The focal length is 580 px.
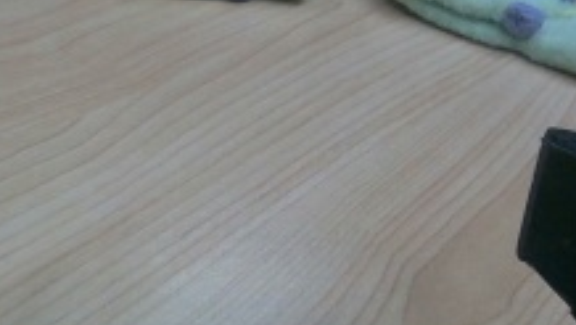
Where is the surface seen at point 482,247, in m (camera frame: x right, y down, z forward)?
(0.056, 0.025, 0.182)

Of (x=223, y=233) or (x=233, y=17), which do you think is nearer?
(x=223, y=233)

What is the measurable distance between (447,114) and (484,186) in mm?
40

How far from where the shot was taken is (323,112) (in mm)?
224

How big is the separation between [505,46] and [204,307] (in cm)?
19.7

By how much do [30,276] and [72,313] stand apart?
17 mm

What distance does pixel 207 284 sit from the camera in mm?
156

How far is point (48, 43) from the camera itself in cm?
23.6

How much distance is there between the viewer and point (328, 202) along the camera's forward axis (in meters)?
0.19

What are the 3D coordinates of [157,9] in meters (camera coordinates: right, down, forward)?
(-0.064, -0.075, 0.272)

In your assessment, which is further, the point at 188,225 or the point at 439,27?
the point at 439,27

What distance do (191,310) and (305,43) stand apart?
0.15 m

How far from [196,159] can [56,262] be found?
5.9 centimetres

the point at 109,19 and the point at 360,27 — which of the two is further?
the point at 360,27

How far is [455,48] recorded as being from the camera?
276 mm

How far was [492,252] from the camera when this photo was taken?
0.594 feet

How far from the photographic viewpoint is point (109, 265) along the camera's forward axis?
0.507 ft

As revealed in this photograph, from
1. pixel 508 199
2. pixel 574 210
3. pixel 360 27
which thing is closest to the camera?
pixel 574 210

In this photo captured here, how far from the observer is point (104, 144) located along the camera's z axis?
19.2 centimetres

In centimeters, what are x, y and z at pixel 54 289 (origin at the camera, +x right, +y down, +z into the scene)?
(-6.2, 3.4, 14.6)

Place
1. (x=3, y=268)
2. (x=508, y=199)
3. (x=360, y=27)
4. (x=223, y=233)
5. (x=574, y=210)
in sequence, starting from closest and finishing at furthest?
1. (x=574, y=210)
2. (x=3, y=268)
3. (x=223, y=233)
4. (x=508, y=199)
5. (x=360, y=27)

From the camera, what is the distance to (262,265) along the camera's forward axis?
16.3 cm
